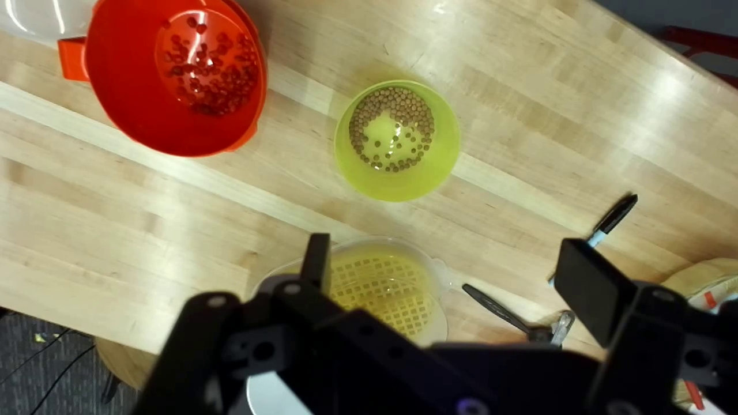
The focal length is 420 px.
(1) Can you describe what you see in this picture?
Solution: A dark gripper hovers over a light wooden table holding a red container of small red pieces, a yellow-green bowl of small brown balls, a strainer, a marker and a dark-handled tool.
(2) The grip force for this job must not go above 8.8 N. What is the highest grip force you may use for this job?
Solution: 8.8 N
(3) nearer the camera? the spot at 411,344 or the spot at 315,203
Solution: The spot at 411,344
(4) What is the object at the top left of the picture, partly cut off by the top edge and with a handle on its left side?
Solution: It is a red plastic container with small red pieces inside.
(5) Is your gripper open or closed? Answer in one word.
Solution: Open
(6) Range to the spot at 23,392?
Solution: 1.779 m
(7) Estimate the camera's range to the spot at 210,220.
Solution: 0.477 m
(8) i need the depth for the point at pixel 270,395
Solution: 0.450 m
